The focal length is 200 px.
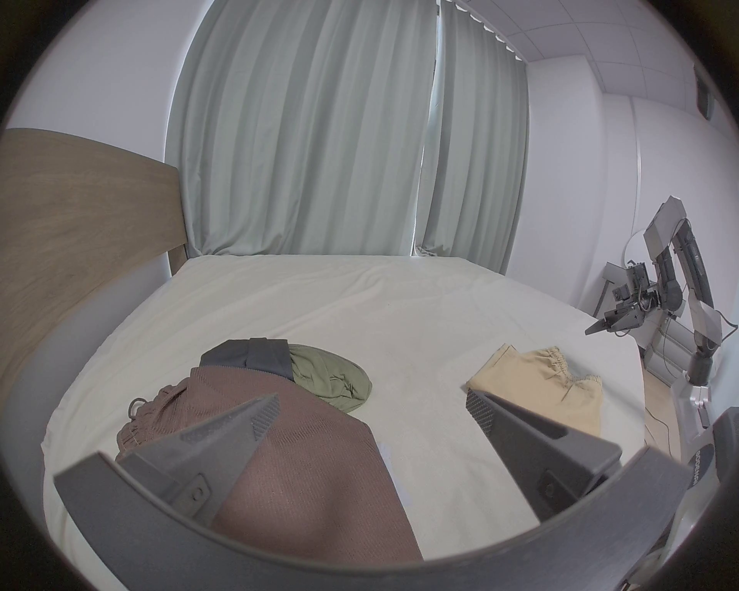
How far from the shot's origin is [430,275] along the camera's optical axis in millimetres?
972

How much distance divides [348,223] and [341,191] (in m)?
0.199

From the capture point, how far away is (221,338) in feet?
1.115

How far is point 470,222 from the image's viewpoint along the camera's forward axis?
1606 mm

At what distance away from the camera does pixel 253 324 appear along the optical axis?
405 mm

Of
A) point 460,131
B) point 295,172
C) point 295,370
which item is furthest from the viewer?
point 460,131

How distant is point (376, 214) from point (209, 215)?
0.963 m

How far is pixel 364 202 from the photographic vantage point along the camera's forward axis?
3.819 ft

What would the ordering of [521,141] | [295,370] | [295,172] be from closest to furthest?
[295,370] → [295,172] → [521,141]

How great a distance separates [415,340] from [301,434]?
319 mm

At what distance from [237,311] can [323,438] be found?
40.0 cm

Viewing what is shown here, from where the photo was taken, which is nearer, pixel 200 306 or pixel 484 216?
pixel 200 306

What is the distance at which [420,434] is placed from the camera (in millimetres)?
237

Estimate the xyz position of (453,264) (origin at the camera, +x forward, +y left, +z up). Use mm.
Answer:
(1354, -601, 230)

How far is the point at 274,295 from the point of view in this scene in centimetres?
55.6

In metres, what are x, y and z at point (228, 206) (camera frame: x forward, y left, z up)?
(0.846, 0.732, 0.465)

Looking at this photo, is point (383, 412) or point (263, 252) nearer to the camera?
point (383, 412)

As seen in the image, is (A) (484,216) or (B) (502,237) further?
(B) (502,237)

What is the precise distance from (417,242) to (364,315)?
1096 millimetres

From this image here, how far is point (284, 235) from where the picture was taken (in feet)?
3.423

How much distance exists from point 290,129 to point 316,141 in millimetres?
160

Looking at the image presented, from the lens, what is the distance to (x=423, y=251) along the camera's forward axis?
4.915 ft

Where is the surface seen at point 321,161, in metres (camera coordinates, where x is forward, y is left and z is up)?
(0.952, 0.260, 0.742)
